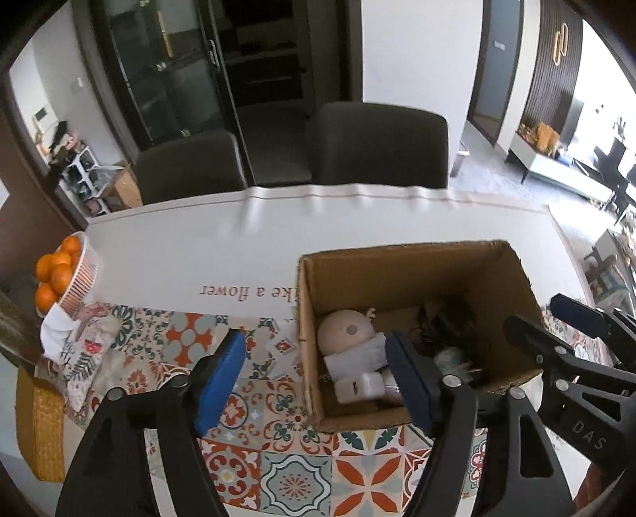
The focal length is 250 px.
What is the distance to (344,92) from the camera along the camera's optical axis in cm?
104.3

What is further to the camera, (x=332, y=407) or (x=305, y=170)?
(x=305, y=170)

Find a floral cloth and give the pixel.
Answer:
(87,350)

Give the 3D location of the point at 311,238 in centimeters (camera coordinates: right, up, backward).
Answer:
(-0.7, 5.7, -43.0)

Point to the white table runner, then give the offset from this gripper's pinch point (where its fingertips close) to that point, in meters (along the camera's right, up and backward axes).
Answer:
[238,246], offset (-0.140, 0.078, -0.303)

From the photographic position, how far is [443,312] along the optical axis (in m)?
0.29

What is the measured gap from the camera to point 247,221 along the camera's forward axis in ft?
1.53

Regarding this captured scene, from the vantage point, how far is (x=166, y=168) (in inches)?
21.08

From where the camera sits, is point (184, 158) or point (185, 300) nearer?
point (185, 300)

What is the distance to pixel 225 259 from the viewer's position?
419mm

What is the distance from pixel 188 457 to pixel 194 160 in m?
0.64

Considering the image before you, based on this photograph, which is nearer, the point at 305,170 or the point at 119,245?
the point at 119,245

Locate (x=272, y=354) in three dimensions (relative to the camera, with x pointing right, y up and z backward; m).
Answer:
(-0.060, -0.117, -0.324)

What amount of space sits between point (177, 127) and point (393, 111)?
4.604 feet

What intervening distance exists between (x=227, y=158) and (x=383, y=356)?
53.0cm

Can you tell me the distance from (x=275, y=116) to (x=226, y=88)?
156.9 cm

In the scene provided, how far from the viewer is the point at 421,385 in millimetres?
75

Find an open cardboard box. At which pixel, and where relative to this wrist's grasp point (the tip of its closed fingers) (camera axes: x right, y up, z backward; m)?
[397, 262], offset (0.081, 0.042, -0.101)

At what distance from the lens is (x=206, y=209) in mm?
501

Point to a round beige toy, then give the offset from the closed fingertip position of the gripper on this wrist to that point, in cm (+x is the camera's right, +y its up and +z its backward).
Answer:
(345, 330), offset (3.7, -3.7, -15.7)

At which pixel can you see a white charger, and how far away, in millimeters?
[359, 387], 244 millimeters

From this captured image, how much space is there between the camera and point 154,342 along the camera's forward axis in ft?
1.11
